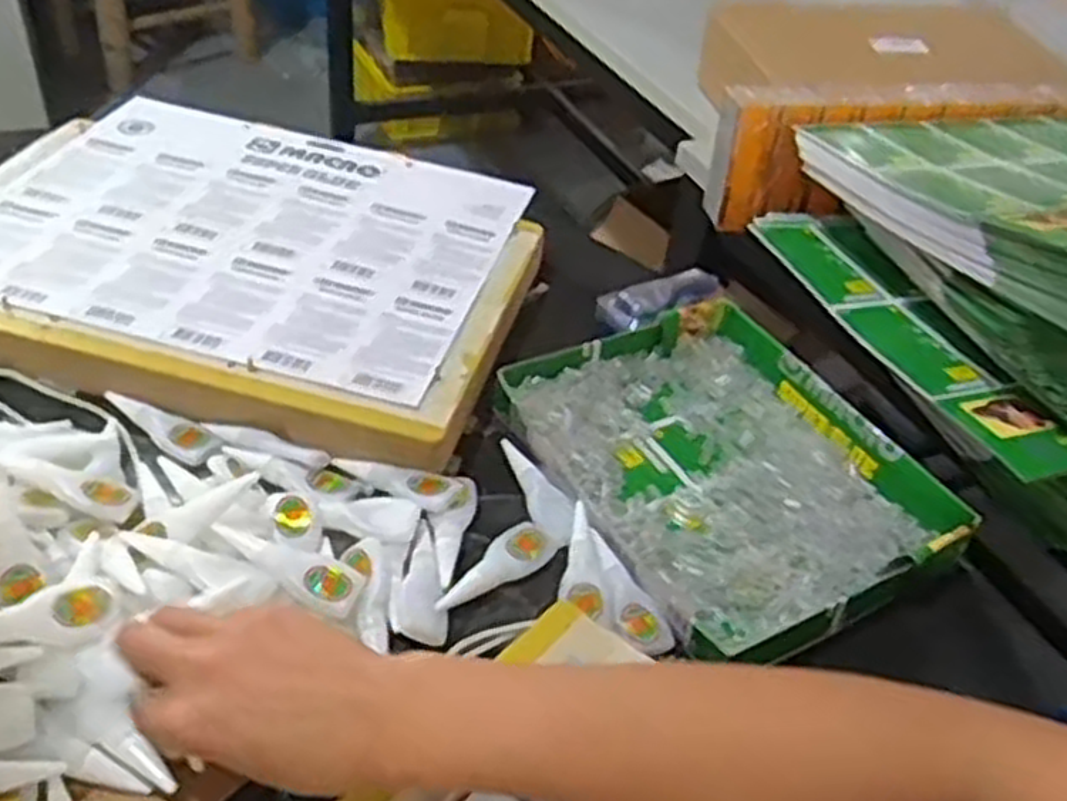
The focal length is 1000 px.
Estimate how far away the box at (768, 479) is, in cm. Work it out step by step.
Endpoints: (598, 338), (835, 634)
Physical span: about 24.9 cm
Span in pixels = sqrt((835 - 598)^2 + (634 - 338)^2) = 379 px
Depth = focal length * physical span / span in pixels = 1000 * 24.9 / 379 = 65.7 cm
